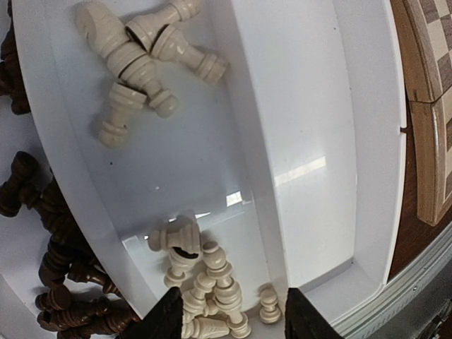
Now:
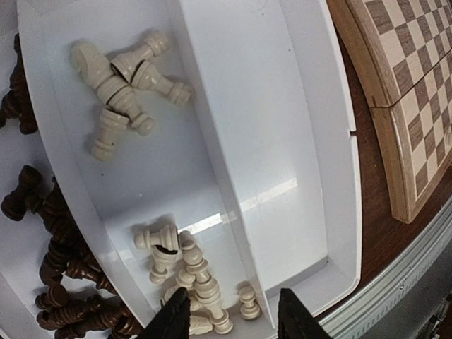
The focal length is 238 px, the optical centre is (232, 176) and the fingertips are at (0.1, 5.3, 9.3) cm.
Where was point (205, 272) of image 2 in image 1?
[227, 277]
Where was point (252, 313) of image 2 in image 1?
[272, 318]
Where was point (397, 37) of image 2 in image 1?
[442, 28]
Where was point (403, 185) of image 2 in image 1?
[434, 186]
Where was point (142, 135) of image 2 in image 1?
[162, 117]
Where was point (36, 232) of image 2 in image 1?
[33, 229]
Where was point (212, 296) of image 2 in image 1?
[233, 302]
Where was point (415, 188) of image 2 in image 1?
[444, 191]
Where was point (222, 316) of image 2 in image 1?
[241, 320]
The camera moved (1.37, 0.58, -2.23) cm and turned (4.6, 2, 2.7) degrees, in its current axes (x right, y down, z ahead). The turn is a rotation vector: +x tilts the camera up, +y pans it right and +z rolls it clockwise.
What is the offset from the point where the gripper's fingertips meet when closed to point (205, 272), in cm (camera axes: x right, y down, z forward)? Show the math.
Same point in image 1: (227, 277)
Lens distortion: small
Without the rotation = (227, 277) rotated by (-4.6, -2, -2.7) degrees = (224, 301)
Parallax in y = 301 − 272 = 29 px
Pixels from centre = 301 − 176 = 125 px
Depth = (focal length × move down − pixels from centre × move ahead) / parallax = (238 × 0.58 − 125 × (-2.23)) / 29 = (138.04 − (-278.75)) / 29 = 416.79 / 29 = 14.4 cm
Right of the camera ≈ -1.8 cm
Down from the camera ≈ 6.2 cm
Offset = (right, down, depth) − fingertips = (-1.8, 6.2, 14.4) − (0.1, 5.3, 9.3) = (-1.9, 0.9, 5.1) cm
Between the fingers? no
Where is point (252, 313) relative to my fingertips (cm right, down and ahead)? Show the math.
Same point in image 1: (272, 318)
Lens distortion: large, but it mostly cancels out here
Without the rotation = (272, 318) rotated by (-4.6, -2, -2.7) degrees = (273, 342)
Parallax in y = 342 − 313 = 29 px
Pixels from centre = 342 − 176 = 166 px
Depth = (focal length × move down − pixels from centre × move ahead) / parallax = (238 × 0.58 − 166 × (-2.23)) / 29 = (138.04 − (-370.18)) / 29 = 508.22 / 29 = 17.5 cm
Right of the camera ≈ 1.7 cm
Down from the camera ≈ 11.4 cm
Offset = (right, down, depth) − fingertips = (1.7, 11.4, 17.5) − (0.1, 5.3, 9.3) = (1.6, 6.1, 8.2) cm
Between the fingers? no
